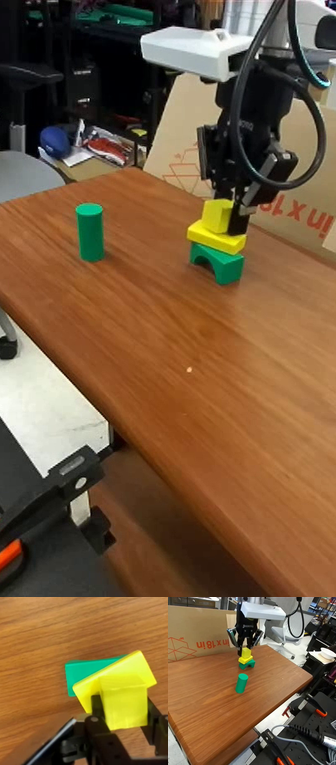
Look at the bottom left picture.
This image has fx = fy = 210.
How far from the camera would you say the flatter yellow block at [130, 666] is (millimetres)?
About 162 mm.

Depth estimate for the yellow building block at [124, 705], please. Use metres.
About 0.143 m.

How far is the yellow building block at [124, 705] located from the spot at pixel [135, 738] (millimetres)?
About 95 mm.

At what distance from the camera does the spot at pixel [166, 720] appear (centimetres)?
About 12.5 cm.

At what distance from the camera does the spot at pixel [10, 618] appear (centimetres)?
About 20.5 cm.

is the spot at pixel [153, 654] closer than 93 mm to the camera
No.

